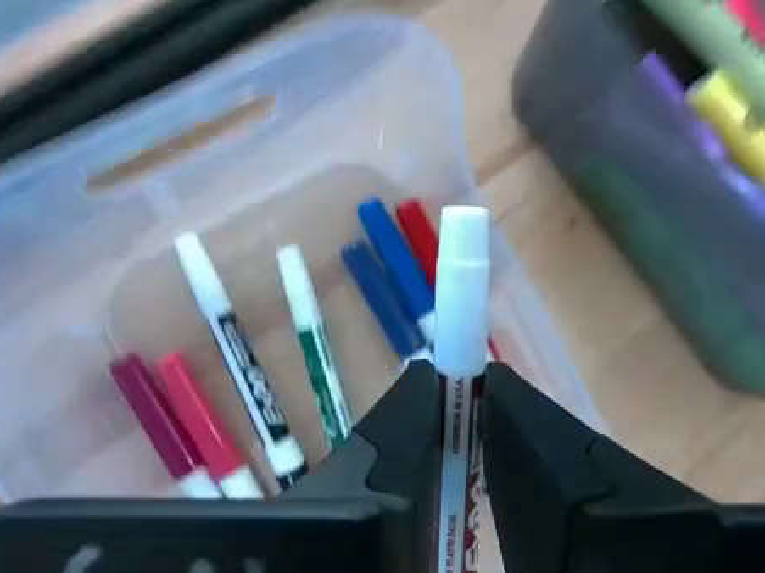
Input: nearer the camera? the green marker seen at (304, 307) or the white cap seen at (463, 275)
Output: white cap
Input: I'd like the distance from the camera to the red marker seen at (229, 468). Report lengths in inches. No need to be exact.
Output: 7
